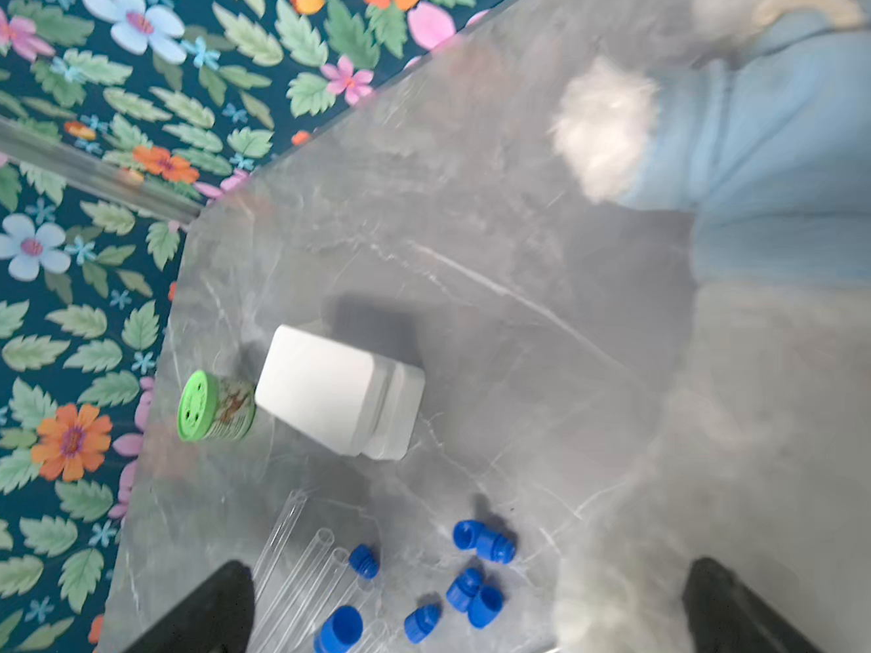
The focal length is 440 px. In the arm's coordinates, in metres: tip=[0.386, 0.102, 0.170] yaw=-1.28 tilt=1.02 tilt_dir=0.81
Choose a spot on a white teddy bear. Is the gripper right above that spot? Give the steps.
White teddy bear: pixel (828, 187)
Spot straight below the gripper: (669, 550)
Offset right in the picture ≈ 0.085 m
Offset up in the picture ≈ 0.103 m
Picture right, in the arm's axes = (cos(yaw), sin(yaw)) = (cos(-1.28), sin(-1.28)) = (0.287, -0.958)
Picture up, in the arm's axes = (-sin(yaw), cos(yaw)) = (0.958, 0.287)
Move = offset right × picture right + offset up × picture up = 0.085 × (0.287, -0.958) + 0.103 × (0.958, 0.287) = (0.123, -0.052) m
Goal = tip + move = (0.386, 0.102) + (0.123, -0.052) = (0.509, 0.050) m
Distance to move = √(0.123² + (-0.052)²) = 0.134 m
Lined up (within 0.02 m)? 0.134 ≥ 0.02, so no
